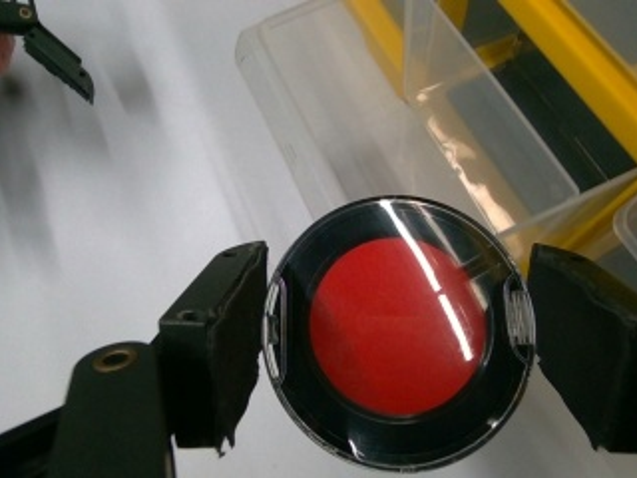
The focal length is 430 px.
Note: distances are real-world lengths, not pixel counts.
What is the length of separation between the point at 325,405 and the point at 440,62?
166 mm

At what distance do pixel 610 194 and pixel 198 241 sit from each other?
20.2cm

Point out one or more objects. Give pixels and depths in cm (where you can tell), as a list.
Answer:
- clear drawer (411,130)
- disc (399,329): 8.6 cm

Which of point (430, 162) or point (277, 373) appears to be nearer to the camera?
point (277, 373)

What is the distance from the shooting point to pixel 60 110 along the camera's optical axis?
297 mm

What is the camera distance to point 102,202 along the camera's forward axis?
0.269 metres

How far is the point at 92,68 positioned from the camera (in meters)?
0.307

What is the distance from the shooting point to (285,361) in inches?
3.54

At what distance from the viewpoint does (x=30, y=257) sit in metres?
0.261

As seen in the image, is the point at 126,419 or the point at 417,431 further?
the point at 417,431

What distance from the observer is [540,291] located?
0.089 metres

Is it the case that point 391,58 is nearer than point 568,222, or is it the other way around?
point 568,222

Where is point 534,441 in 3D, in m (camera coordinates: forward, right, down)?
(0.195, 0.102, 0.096)

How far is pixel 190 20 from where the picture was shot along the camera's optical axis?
1.032ft

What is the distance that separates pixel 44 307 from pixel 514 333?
25.2 centimetres

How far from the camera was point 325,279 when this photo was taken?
9.1 centimetres

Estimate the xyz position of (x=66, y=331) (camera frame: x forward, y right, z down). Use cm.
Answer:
(24.2, -13.5, 5.0)
